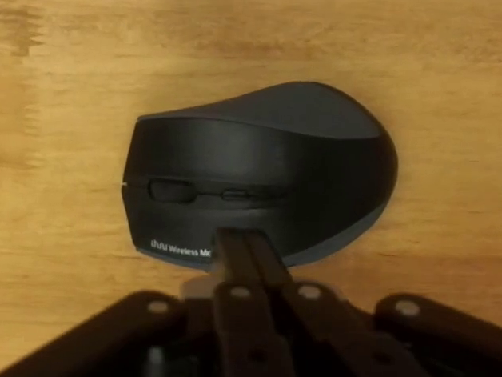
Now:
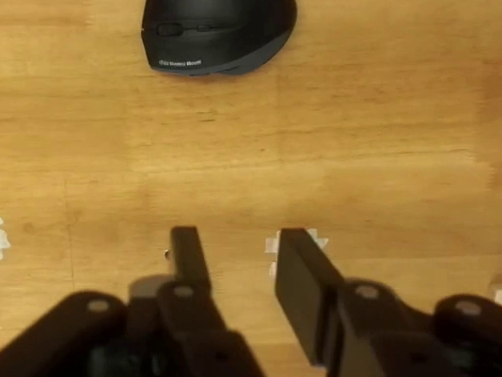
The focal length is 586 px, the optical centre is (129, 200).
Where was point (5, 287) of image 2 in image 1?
out of view
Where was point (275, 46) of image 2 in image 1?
[356, 230]
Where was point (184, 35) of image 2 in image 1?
[197, 203]
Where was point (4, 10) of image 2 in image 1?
out of view
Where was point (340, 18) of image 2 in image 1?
[468, 181]
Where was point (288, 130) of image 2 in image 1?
hidden
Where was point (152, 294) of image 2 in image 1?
on the gripper
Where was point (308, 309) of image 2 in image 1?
on the gripper
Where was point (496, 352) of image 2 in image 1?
on the gripper
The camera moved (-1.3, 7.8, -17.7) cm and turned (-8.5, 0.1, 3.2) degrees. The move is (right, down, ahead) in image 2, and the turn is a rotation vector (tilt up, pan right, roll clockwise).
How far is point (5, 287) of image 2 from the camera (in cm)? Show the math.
Same point in image 1: out of view, so can't triangulate
Depth by eye ≈ 48.8 cm
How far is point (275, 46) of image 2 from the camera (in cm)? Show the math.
Same point in image 1: (356, 230)
Lens distortion: small
With the camera's turn undone = (356, 230) rotated by (8.5, -0.1, -3.2) degrees = (355, 130)
Shift in y = 130 - 46 = 84 px
Pixels from centre = 130 - 200 = -70 px
Depth = (focal length * move down - pixels from centre * move ahead) / shift = (586 * 7.8 - (-70) * (-17.7)) / 84 = (4570.8 - 1239) / 84 = 3331.8 / 84 = 39.7 cm
